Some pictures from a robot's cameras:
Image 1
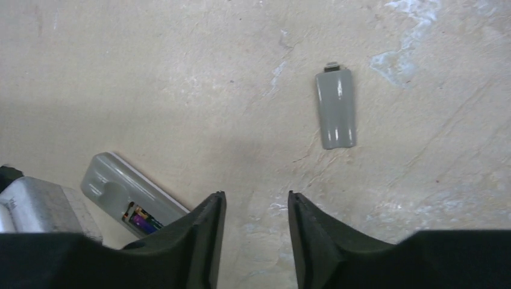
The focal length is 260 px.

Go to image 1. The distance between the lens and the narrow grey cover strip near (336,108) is 7.4 inches.
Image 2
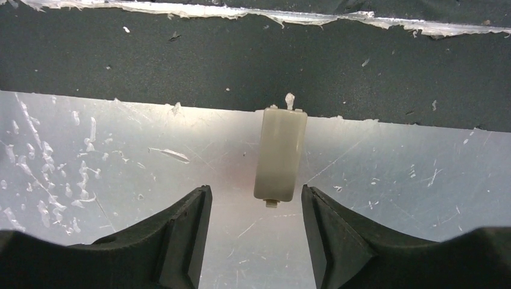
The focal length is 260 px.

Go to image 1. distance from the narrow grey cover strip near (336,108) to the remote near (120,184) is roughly 7.4 inches
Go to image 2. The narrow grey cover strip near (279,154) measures 0.9 inches across.
